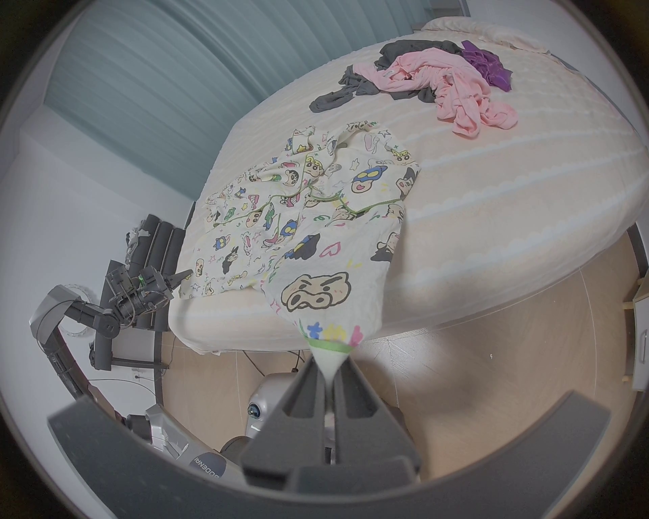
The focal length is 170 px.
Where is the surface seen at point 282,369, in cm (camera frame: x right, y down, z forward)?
(-18.5, 49.2, 69.4)

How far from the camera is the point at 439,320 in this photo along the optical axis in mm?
223

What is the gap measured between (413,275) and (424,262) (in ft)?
0.061

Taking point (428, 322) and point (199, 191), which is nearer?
point (428, 322)

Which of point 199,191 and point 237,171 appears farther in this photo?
point 199,191

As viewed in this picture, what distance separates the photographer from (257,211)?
36.1cm

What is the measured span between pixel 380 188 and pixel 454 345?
1.764 feet

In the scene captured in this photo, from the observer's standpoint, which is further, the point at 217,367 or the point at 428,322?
the point at 217,367

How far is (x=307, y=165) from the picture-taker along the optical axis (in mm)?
305

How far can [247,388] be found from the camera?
0.724 metres

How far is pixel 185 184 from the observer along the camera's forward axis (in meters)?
1.746

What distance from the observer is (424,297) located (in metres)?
0.182

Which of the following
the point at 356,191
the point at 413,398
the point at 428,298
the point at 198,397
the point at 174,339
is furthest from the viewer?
the point at 174,339

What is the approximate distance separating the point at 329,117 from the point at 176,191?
2411mm

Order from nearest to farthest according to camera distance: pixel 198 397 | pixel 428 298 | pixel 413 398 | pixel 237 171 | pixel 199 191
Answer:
pixel 428 298 → pixel 413 398 → pixel 237 171 → pixel 198 397 → pixel 199 191

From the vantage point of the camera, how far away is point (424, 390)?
0.419 metres

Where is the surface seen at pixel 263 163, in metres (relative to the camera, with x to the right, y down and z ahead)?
(-0.168, -0.269, 0.435)

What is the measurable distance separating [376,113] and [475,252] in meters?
0.362

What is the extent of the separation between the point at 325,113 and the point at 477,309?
0.584m

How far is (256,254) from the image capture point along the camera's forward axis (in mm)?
306

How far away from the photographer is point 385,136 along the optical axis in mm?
260

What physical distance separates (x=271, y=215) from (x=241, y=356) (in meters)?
0.863

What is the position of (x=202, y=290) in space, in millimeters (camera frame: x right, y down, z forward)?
(-303, 77, 378)
